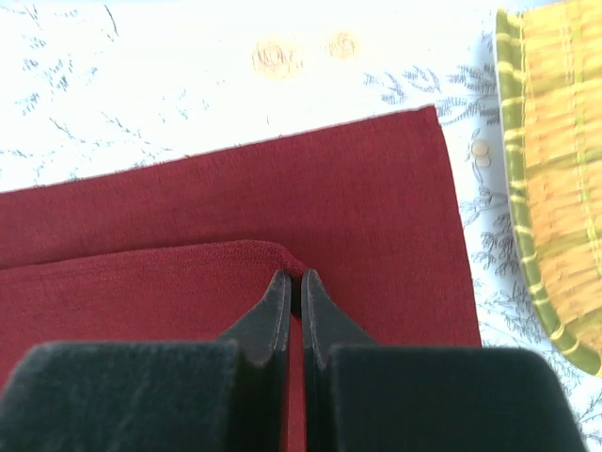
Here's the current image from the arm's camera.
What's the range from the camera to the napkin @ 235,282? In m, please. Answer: Depth: 0.218 m.
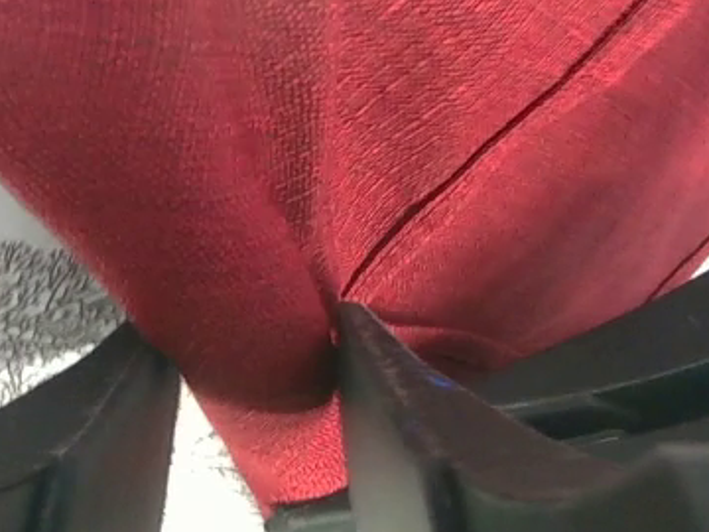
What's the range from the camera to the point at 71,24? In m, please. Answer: Depth: 0.092 m.
